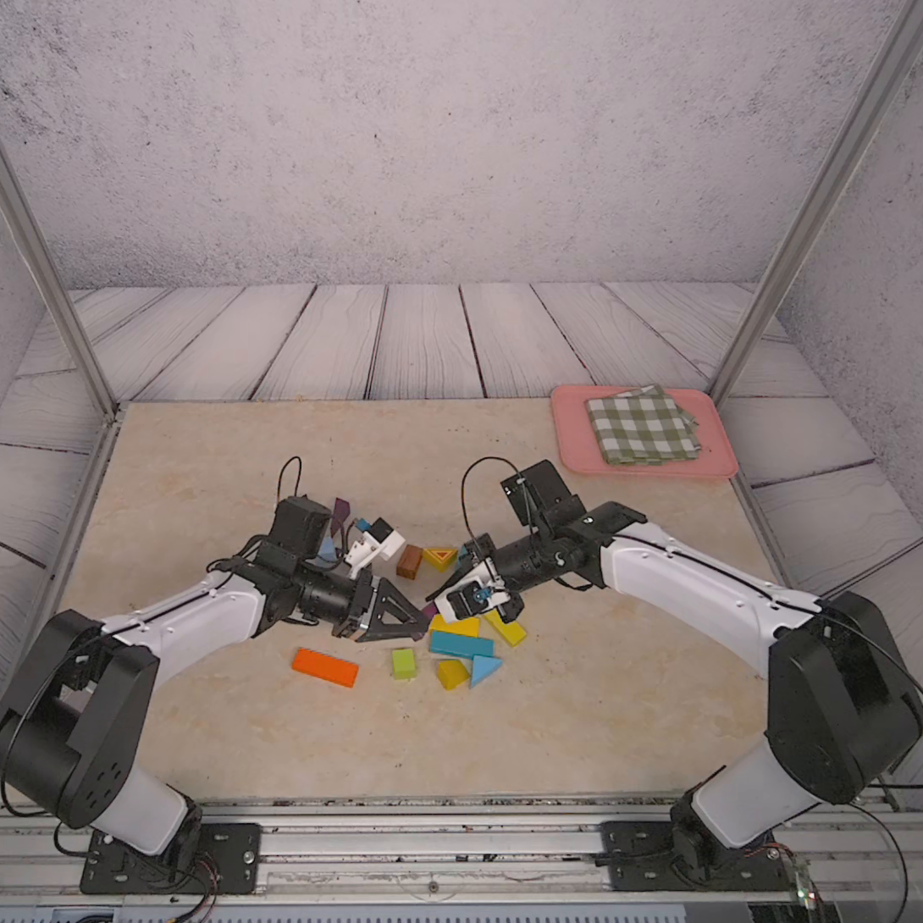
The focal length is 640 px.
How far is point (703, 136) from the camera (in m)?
0.896
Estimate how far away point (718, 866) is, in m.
0.647
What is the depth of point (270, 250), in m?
1.033
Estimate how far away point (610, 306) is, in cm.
111.5
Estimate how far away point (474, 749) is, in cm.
83.3
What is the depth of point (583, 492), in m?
1.099
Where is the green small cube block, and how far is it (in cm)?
(404, 662), 88.0 cm
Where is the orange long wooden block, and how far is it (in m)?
(306, 662), 0.915 m
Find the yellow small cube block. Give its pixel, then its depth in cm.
(452, 674), 87.4 cm
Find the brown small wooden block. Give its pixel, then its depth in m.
(409, 564), 0.995 m
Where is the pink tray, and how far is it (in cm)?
(574, 426), 119.9 cm
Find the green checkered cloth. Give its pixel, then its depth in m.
(639, 425), 1.180 m
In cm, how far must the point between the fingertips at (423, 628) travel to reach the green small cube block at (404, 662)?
13.4
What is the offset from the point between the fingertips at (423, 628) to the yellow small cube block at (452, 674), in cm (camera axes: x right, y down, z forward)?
4.7, 9.1, 10.1
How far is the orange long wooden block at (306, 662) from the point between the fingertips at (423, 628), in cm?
23.0
